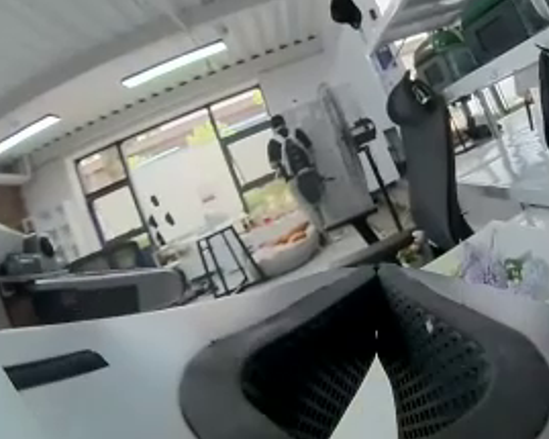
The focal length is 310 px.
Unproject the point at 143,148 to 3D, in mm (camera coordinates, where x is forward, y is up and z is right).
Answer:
(4849, 1003, -2065)

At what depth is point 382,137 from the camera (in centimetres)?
392.7

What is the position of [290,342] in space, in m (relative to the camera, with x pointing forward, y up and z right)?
(0.084, -0.032, 0.003)

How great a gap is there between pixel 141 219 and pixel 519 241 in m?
5.267

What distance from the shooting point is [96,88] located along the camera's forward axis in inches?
151.30

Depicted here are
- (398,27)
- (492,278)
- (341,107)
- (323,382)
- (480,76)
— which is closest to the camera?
(323,382)

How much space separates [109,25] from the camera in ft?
8.570

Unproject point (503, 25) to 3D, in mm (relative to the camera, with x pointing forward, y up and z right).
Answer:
(581, 520, 625)

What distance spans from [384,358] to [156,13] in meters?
3.467

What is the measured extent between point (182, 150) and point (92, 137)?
1.577 metres

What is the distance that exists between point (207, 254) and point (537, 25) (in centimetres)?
406.8

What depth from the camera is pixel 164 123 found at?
4691mm

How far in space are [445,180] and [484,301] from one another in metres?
0.867

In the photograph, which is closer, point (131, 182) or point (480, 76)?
point (480, 76)

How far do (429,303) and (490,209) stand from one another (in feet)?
3.713

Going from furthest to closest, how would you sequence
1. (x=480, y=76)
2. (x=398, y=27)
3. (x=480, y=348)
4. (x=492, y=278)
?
(x=398, y=27), (x=480, y=76), (x=492, y=278), (x=480, y=348)

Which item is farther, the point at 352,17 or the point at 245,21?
the point at 245,21

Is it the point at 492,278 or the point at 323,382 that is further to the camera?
the point at 492,278

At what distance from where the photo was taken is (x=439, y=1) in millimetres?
968

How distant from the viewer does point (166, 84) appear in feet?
14.443

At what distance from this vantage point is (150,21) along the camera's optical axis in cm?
276.1

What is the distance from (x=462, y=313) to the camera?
0.248ft

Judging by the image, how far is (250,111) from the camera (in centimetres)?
437.5
